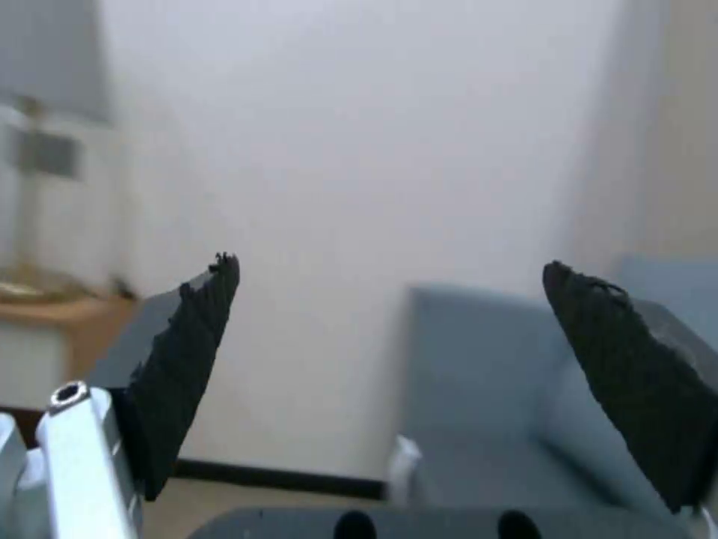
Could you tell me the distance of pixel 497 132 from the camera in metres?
1.209

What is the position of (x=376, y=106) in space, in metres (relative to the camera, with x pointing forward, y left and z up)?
(1.177, -0.053, 0.396)

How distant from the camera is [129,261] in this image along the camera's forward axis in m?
1.135

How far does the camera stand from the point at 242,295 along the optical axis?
1.169 m

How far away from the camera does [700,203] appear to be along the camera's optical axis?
1.037 m

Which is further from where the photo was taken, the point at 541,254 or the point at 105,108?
the point at 541,254

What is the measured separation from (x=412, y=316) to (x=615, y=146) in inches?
33.12

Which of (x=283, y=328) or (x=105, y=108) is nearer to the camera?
(x=105, y=108)

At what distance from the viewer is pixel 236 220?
3.802 feet

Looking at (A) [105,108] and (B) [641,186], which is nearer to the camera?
(A) [105,108]

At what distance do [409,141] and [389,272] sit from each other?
0.328m

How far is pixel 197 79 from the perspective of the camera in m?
1.129

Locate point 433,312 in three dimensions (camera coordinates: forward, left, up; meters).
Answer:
(1.076, -0.216, -0.094)

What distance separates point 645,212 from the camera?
1213mm

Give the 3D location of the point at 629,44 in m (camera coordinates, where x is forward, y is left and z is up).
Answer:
(1.215, -0.903, 0.568)

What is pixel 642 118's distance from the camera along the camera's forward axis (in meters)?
1.232

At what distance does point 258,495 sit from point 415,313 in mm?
669

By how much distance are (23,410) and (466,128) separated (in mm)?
1305

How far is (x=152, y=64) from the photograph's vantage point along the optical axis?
1.116 metres

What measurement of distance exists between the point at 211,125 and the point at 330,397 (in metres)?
0.757

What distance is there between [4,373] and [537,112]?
153.8 cm
